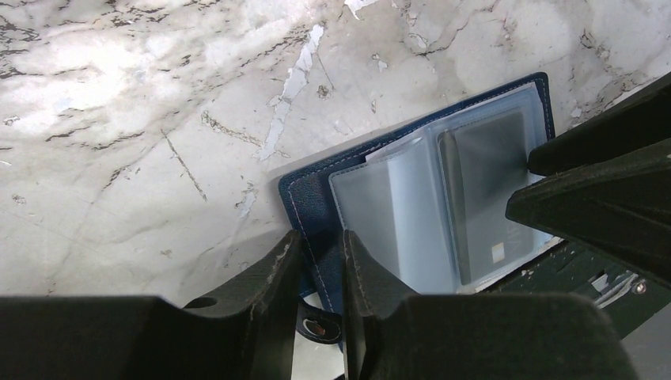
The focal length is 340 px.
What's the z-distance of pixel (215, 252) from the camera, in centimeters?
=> 14.8 centimeters
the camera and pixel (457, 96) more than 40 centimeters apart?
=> no
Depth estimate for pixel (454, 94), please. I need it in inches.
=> 6.8 inches
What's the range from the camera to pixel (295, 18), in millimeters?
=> 136 millimeters
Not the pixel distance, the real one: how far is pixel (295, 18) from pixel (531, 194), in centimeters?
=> 12.6 centimeters
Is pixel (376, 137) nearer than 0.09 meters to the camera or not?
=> no
